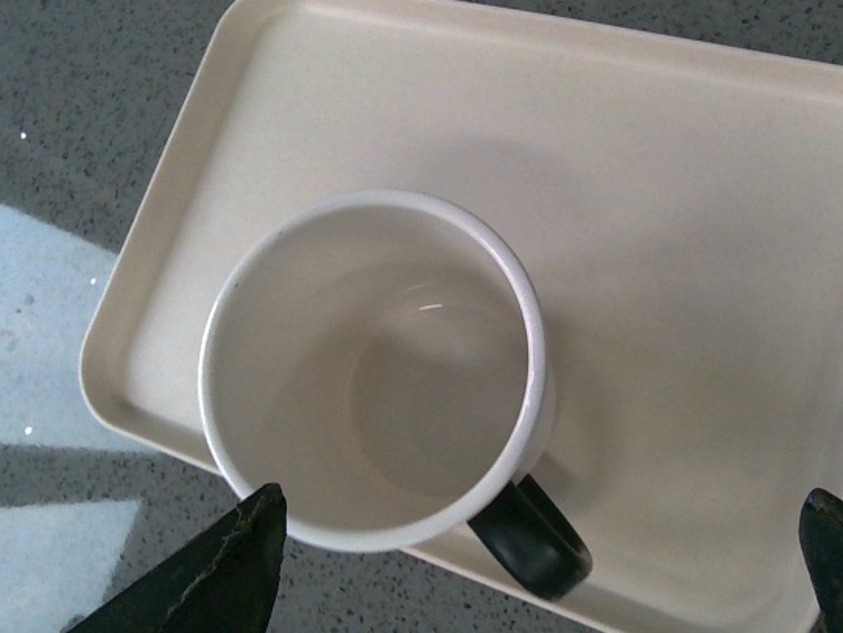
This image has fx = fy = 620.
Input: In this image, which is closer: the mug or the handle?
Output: Looks like the handle.
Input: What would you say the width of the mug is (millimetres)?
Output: Around 91 mm across.
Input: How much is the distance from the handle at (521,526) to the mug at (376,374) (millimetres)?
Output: That's roughly 111 mm.
